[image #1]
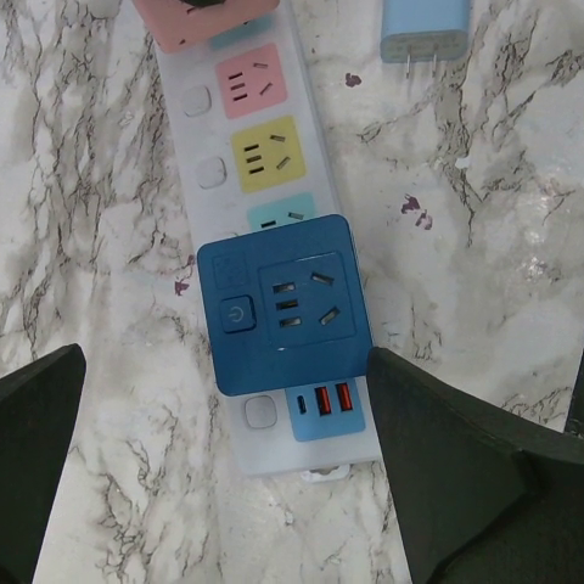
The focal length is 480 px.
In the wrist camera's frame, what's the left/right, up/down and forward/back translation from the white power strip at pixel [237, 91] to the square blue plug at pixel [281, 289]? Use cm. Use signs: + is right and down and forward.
[1.7, 10.6, -7.6]

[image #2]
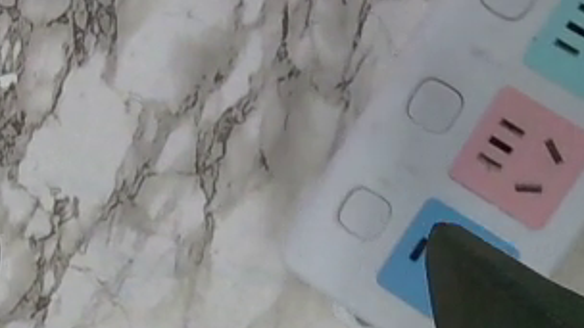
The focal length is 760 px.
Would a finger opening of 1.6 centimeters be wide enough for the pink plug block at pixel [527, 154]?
no

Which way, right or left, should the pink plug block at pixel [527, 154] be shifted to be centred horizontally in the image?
left

